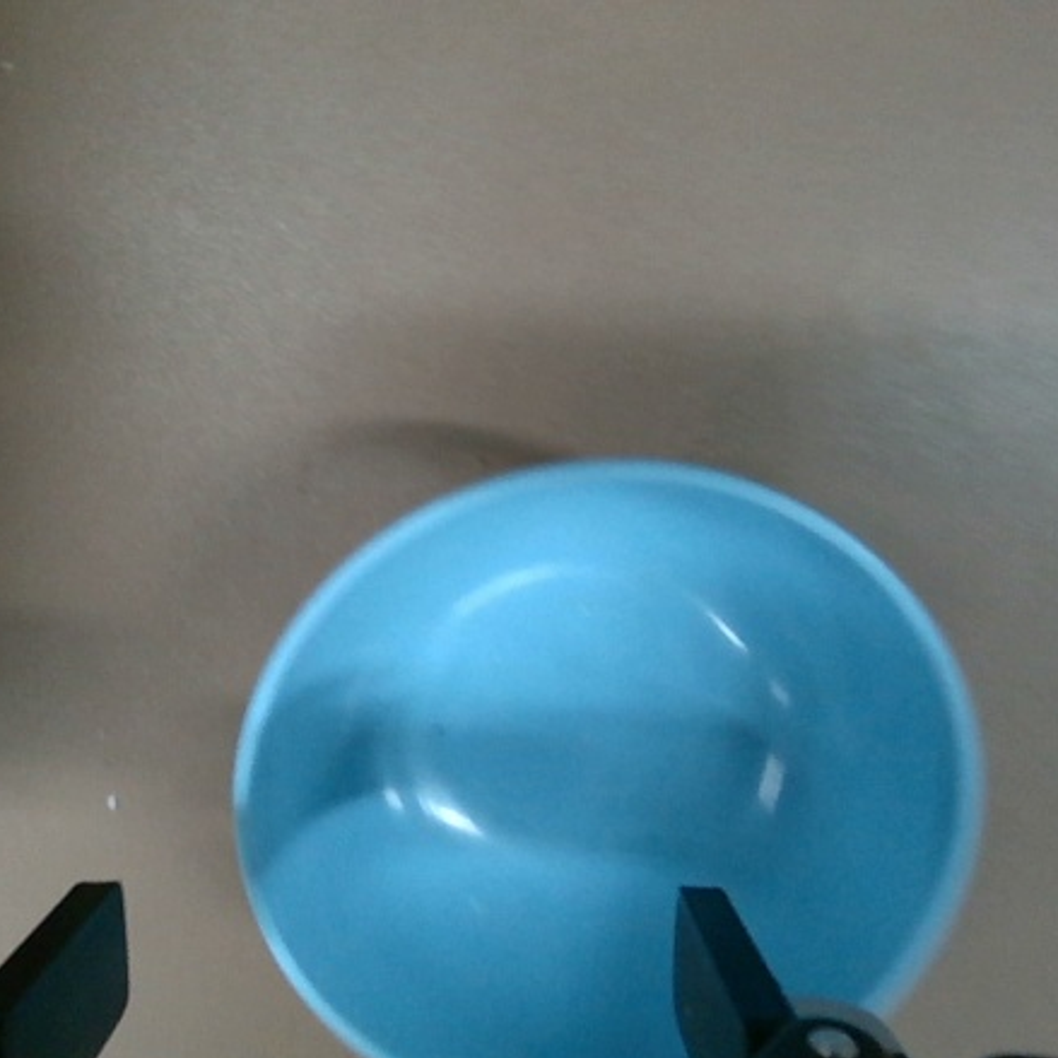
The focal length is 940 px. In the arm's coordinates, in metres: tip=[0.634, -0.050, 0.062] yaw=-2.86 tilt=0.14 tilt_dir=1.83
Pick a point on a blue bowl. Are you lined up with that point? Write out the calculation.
Blue bowl: at (603, 685)
Going straight down, the gripper lands at: (413, 815)
Offset right in the picture ~ 0.043 m
Offset up in the picture ~ 0.028 m
Picture right, in the arm's axes = (cos(yaw), sin(yaw)) = (cos(-2.86), sin(-2.86)) = (-0.961, -0.278)
Picture up, in the arm's axes = (-sin(yaw), cos(yaw)) = (0.278, -0.961)
Move = offset right * picture right + offset up * picture up = 0.043 * (-0.961, -0.278) + 0.028 * (0.278, -0.961) = (-0.034, -0.039) m
New position = tip + move = (0.634, -0.050) + (-0.034, -0.039) = (0.600, -0.089) m
Length of the move = sqrt((-0.034)**2 + (-0.039)**2) = 0.052 m
Lined up (within 0.02 m)? 0.052 >= 0.02, so no
